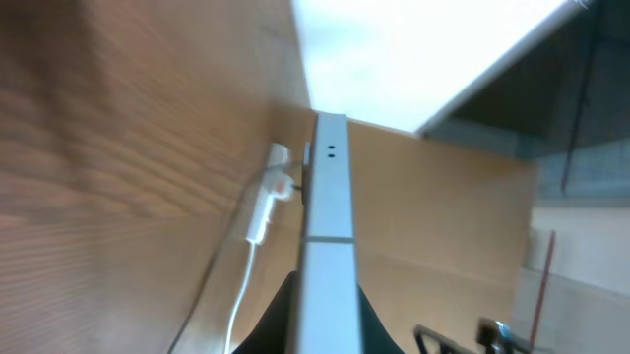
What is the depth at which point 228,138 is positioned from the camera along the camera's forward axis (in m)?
0.405

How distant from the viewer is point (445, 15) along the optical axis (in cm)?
46.5

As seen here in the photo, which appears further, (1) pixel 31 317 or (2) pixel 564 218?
(2) pixel 564 218

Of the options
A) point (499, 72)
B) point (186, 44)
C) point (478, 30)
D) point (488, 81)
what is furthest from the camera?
point (488, 81)

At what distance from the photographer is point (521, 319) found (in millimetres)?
3009

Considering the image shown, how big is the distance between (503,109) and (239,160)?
0.941m

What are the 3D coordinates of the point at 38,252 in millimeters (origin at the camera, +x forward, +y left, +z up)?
(170, 150, -40)

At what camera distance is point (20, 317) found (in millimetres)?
170

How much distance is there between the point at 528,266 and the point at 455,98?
3.120 metres

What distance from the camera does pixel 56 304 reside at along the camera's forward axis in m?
0.192

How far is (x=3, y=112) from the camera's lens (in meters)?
0.134

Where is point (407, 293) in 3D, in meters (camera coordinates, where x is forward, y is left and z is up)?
(1.020, -0.286, -0.371)

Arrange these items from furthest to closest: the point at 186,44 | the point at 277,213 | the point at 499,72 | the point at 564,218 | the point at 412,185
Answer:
the point at 564,218 > the point at 412,185 > the point at 277,213 > the point at 499,72 > the point at 186,44

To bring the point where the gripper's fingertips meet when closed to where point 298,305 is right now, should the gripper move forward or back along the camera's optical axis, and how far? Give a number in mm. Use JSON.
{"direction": "back", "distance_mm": 32}

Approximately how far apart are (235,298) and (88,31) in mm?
647

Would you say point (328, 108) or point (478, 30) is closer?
point (478, 30)

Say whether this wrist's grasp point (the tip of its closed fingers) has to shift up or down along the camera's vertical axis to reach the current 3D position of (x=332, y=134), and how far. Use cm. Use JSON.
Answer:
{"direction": "up", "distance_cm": 4.9}

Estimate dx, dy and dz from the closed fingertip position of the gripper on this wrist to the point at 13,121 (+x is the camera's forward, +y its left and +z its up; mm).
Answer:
(44, 133, 58)

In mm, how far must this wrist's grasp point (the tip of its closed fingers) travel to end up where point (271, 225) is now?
868

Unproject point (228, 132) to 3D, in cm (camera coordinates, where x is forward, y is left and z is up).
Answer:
(40.0, 11.1, 5.7)

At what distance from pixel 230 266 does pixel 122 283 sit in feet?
1.128

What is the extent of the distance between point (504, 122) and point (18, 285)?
47.19 inches

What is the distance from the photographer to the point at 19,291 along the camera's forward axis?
0.165 metres

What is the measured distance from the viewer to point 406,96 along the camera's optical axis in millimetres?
809

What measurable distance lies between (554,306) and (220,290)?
3578 millimetres

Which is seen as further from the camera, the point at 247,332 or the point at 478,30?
the point at 247,332

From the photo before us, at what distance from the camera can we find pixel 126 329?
0.921 ft
